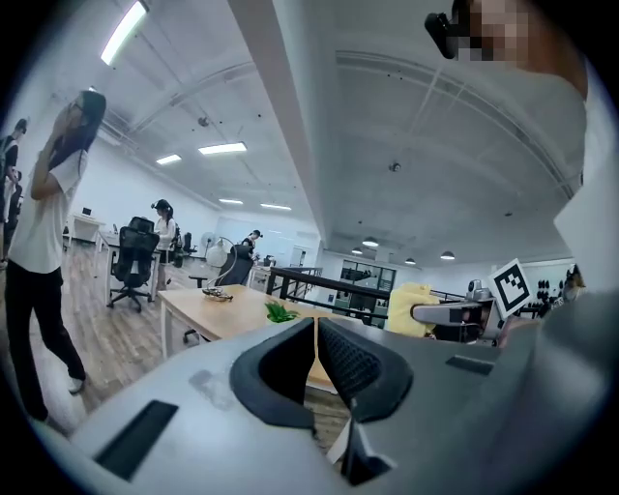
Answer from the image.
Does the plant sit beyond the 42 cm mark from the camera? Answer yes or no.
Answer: yes
